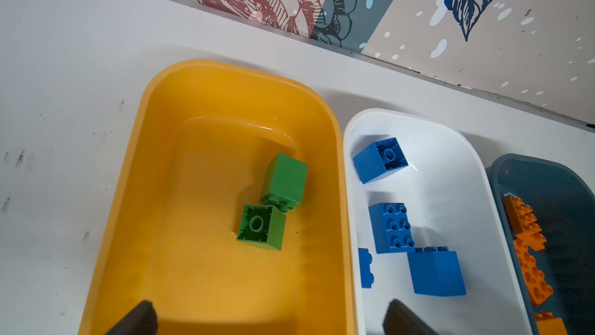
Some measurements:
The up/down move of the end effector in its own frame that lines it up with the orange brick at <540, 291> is 141 millimetres down.
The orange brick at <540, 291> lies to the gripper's right.
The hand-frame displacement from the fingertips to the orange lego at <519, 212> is 324 millimetres to the right, 90 millimetres down and 187 millimetres forward.
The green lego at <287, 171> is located 139 millimetres from the end effector's fingertips.
